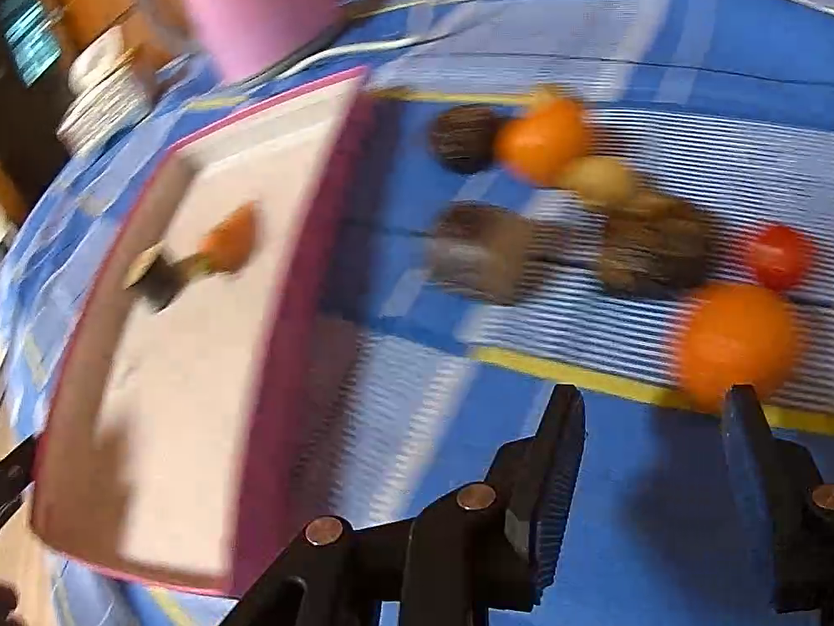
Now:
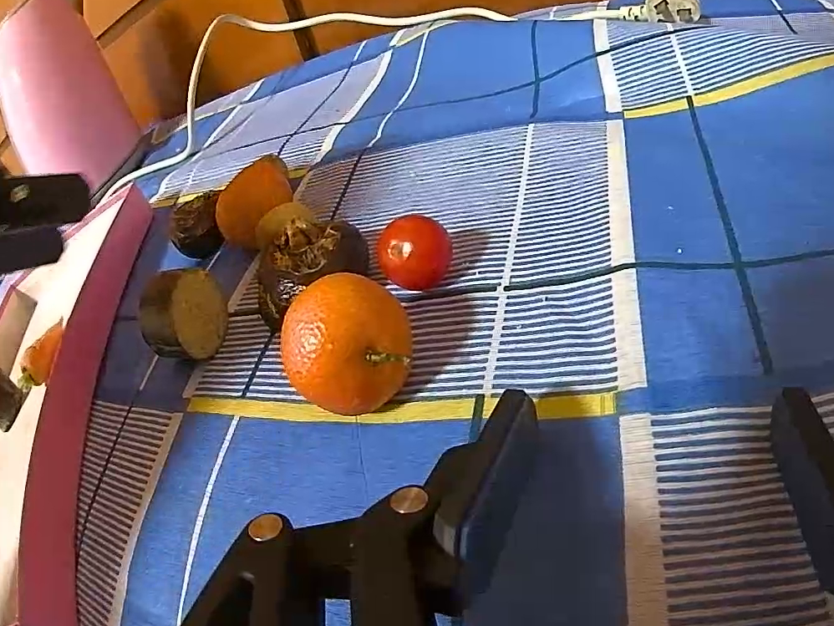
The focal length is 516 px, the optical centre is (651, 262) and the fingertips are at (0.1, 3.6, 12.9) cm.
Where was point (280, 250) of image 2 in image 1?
[634, 221]
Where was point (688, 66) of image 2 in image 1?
out of view
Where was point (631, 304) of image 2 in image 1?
out of view
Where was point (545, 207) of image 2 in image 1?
out of view
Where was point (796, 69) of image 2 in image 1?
out of view
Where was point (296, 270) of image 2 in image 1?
[653, 248]
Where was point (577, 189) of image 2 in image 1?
out of view
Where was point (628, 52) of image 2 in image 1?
out of view
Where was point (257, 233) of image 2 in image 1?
[563, 178]
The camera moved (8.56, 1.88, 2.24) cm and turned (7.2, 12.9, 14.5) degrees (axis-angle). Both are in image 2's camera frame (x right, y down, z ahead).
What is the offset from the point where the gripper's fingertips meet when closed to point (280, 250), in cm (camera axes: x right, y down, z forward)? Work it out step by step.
Same point in image 1: (634, 221)
Lens distortion: too large to triangulate
Depth by eye: about 15.0 cm
Right of the camera: about -13.3 cm
Down from the camera: about -0.4 cm
From the fingertips = (right, down, depth) - fingertips = (-13.3, -0.4, 15.0) - (0.1, 3.6, 12.9) = (-13.4, -4.0, 2.1) cm
Is that point where the fingertips would close? no
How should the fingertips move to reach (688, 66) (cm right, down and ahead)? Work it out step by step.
Same point in image 1: out of view, so can't triangulate
Depth by eye: about 24.7 cm
Right of the camera: about 1.8 cm
Down from the camera: about -9.9 cm
From the fingertips = (right, down, depth) - fingertips = (1.8, -9.9, 24.7) - (0.1, 3.6, 12.9) = (1.7, -13.5, 11.8) cm
Is that point where the fingertips would close? no
